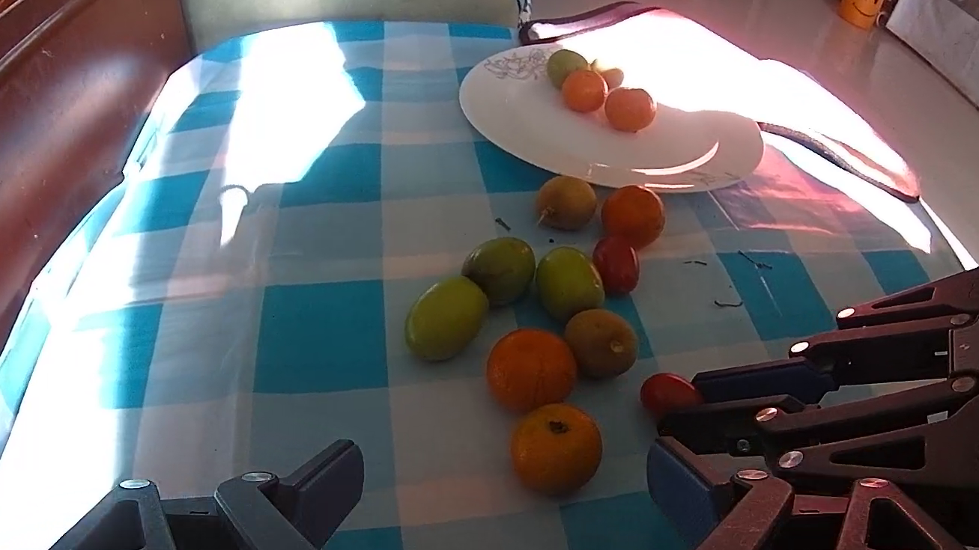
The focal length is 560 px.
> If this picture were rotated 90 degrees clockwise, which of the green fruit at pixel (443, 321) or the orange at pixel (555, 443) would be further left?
the orange
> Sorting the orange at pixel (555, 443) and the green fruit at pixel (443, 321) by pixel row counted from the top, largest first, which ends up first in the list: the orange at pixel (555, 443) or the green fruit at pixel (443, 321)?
the orange
